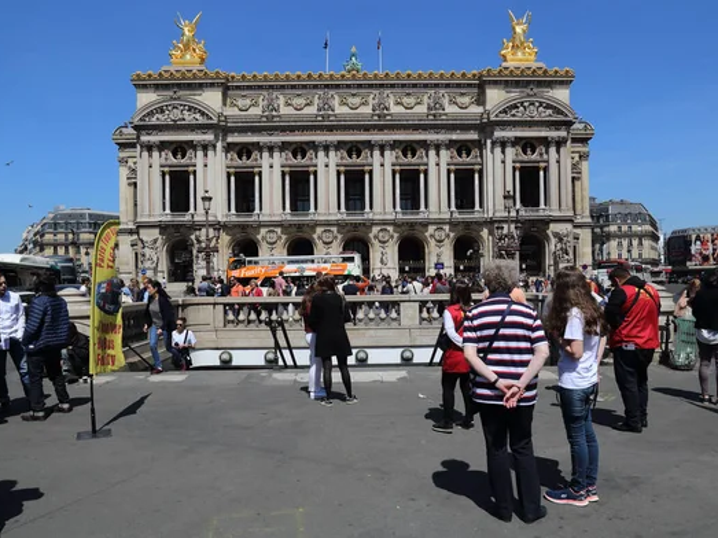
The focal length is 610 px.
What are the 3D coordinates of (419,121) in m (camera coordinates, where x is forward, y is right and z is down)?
(56.17, 5.55, -13.53)

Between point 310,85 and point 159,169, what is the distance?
15.6 metres

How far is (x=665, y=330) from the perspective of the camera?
13738 millimetres

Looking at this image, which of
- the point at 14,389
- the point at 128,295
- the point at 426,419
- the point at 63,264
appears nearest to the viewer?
the point at 426,419

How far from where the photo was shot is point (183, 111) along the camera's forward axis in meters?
55.0

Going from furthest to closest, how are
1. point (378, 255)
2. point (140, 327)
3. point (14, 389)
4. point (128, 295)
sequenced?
point (378, 255)
point (128, 295)
point (140, 327)
point (14, 389)

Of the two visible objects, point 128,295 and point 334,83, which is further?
point 334,83

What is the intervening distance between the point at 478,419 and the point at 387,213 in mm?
47852

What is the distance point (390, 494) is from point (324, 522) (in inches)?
33.3

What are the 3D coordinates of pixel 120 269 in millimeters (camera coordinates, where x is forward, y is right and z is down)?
(62374, -24050, 66)

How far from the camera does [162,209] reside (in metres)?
56.4

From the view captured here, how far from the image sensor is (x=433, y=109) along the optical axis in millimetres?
56428

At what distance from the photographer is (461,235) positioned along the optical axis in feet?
184

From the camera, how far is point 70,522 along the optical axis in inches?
210

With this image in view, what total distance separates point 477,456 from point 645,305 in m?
3.28

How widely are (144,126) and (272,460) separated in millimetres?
53742

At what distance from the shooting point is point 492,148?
55.4 metres

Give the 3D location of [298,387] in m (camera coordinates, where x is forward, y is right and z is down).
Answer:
(11.33, -1.11, 2.19)

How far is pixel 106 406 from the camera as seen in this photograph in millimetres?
9972

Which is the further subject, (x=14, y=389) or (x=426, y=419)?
(x=14, y=389)

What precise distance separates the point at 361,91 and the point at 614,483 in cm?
5369

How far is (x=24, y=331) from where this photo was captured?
928 cm

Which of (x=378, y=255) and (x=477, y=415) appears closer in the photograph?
(x=477, y=415)
